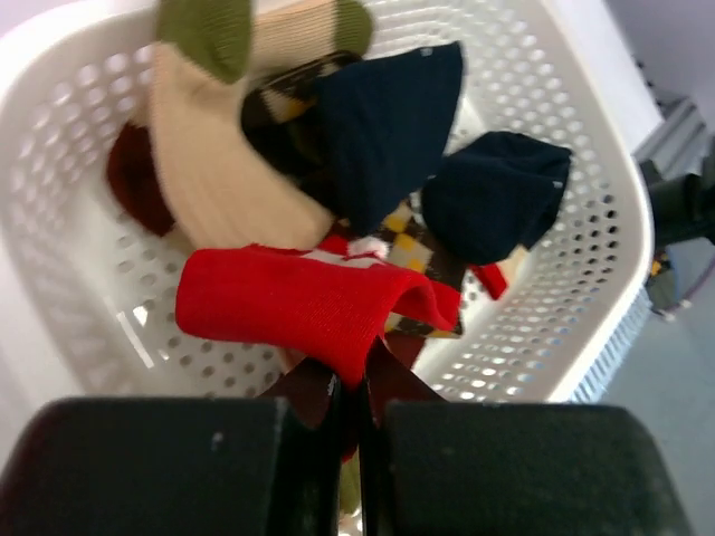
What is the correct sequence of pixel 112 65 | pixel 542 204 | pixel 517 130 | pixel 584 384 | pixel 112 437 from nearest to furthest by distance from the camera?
1. pixel 112 437
2. pixel 112 65
3. pixel 542 204
4. pixel 517 130
5. pixel 584 384

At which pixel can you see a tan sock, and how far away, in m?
(225, 168), 0.187 m

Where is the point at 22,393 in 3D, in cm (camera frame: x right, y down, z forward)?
(-9.0, 3.3, 11.6)

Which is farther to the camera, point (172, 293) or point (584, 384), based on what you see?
point (584, 384)

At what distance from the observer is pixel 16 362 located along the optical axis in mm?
116

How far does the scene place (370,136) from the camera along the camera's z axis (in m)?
0.203

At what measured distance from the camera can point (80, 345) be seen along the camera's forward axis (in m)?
0.149

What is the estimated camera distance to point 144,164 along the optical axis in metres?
0.181

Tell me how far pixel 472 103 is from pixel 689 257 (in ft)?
1.175

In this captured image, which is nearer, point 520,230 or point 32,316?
point 32,316

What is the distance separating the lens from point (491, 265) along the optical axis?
31.3 centimetres

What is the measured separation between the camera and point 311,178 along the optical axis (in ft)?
0.766

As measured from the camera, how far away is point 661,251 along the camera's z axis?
1.562 feet

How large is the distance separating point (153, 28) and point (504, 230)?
0.714 feet

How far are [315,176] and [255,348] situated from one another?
9.6 centimetres

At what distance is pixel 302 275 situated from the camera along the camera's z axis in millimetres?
104

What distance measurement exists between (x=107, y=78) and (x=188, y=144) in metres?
0.038

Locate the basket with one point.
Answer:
[626, 223]

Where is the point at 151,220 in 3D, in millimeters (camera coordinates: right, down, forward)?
(-91, -22, 192)

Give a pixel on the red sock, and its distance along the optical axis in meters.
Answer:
[292, 307], 0.098 meters
